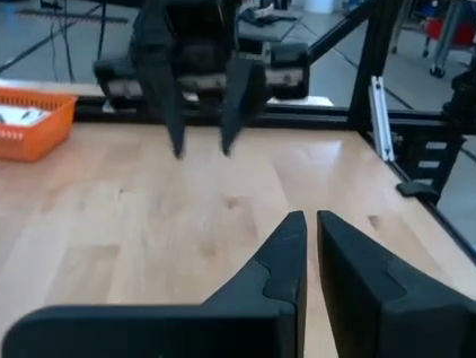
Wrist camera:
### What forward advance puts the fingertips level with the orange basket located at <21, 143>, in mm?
~313 millimeters.

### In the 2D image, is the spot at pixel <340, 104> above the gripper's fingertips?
Yes.

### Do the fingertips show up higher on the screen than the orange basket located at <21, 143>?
No.

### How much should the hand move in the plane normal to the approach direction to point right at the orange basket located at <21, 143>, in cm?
31.1 centimeters to the left, 7.5 centimeters down.

